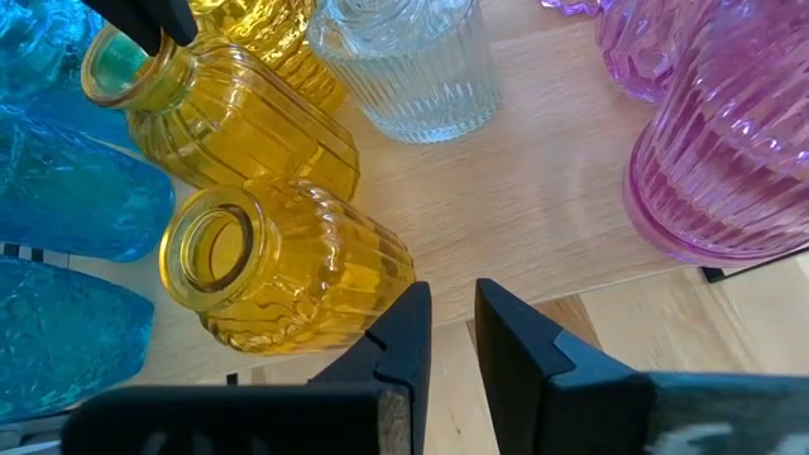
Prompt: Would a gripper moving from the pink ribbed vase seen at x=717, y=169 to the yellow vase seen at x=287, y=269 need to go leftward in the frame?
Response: yes

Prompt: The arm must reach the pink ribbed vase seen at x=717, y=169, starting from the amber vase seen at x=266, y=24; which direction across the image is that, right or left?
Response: right

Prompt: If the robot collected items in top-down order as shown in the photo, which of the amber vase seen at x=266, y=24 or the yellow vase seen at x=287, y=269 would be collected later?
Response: the yellow vase

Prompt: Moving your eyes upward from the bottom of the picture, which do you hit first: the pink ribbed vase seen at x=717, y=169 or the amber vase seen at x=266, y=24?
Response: the pink ribbed vase

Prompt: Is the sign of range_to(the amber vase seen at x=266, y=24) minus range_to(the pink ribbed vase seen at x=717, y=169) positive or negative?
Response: positive

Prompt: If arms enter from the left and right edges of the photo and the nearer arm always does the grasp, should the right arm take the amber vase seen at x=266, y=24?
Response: no

